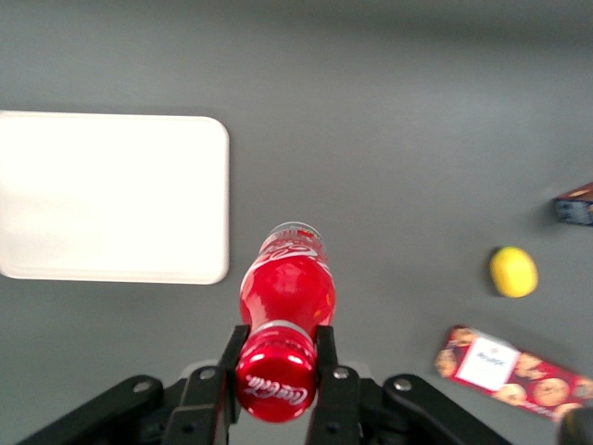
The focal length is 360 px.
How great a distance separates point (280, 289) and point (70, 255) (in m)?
0.551

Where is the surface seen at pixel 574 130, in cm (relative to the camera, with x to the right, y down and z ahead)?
(44.0, -14.9, 56.8)

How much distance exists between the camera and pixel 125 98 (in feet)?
1.818

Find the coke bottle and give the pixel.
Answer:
[286, 293]

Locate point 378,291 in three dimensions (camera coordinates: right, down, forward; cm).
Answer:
(12.9, 11.4, 59.5)

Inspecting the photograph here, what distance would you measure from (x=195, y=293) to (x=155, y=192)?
177 millimetres

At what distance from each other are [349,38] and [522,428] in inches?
28.59

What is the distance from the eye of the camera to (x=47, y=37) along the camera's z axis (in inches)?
21.34

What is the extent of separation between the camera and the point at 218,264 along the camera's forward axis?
0.582 meters

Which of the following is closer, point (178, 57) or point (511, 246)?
point (178, 57)

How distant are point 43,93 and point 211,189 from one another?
30.0 cm

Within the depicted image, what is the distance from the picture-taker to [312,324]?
15.6cm

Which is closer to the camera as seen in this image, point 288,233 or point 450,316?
point 288,233

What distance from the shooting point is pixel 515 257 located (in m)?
0.550

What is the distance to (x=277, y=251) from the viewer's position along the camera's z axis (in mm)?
198

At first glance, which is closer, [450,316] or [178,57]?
[178,57]

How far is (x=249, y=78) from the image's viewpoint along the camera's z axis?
0.553 metres

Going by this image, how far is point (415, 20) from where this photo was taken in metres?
0.547
